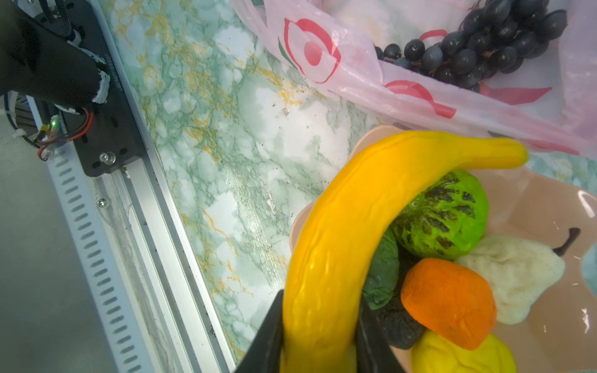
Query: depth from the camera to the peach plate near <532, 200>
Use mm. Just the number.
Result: 180
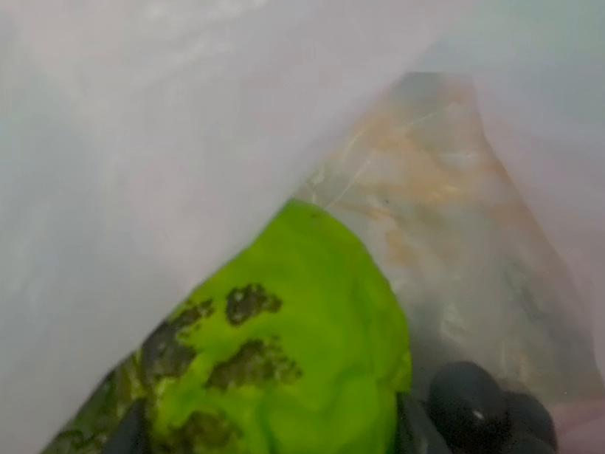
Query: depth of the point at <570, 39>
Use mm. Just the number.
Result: 164
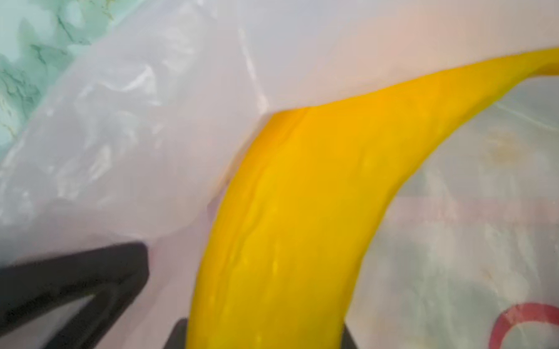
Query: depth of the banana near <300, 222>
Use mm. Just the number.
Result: 74
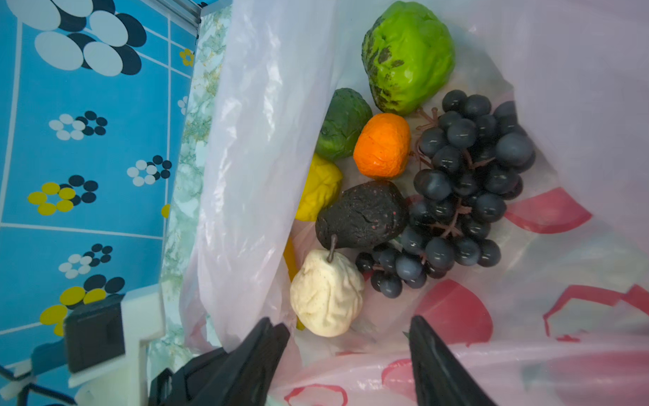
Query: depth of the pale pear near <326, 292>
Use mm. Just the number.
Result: 175
